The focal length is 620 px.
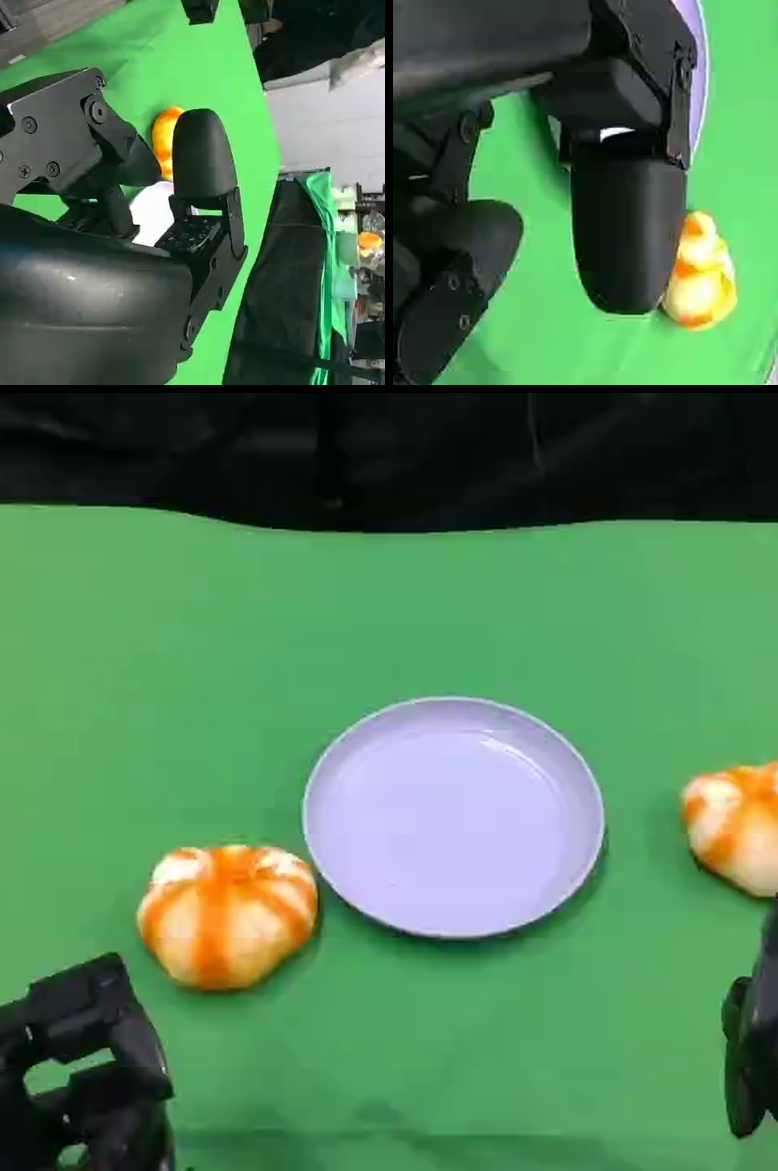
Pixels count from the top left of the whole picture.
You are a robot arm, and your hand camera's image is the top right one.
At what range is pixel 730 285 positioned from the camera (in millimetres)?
538

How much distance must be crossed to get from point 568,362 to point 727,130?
310 millimetres

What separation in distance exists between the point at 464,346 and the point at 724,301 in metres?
0.268

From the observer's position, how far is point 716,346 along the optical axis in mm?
640

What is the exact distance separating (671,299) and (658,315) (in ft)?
0.071

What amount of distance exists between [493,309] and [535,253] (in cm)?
4.8

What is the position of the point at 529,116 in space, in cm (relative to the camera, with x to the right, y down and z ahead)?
(-3.4, -4.6, 37.7)

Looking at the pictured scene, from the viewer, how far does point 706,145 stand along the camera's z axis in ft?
1.909

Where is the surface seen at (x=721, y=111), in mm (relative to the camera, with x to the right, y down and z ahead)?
(133, -79, 604)

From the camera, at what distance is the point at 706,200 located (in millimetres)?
591

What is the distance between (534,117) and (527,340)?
0.460 feet

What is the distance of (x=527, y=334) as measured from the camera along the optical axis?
0.386m

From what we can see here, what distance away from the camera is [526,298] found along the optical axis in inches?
15.09

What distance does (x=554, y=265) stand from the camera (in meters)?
0.404

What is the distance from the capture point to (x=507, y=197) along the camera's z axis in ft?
1.199

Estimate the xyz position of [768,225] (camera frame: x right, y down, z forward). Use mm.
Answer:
(222, 40, 742)

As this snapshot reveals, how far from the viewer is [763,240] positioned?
73.1cm
